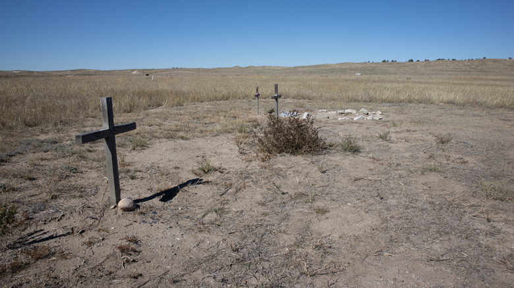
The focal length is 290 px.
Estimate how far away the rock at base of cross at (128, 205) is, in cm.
338.7
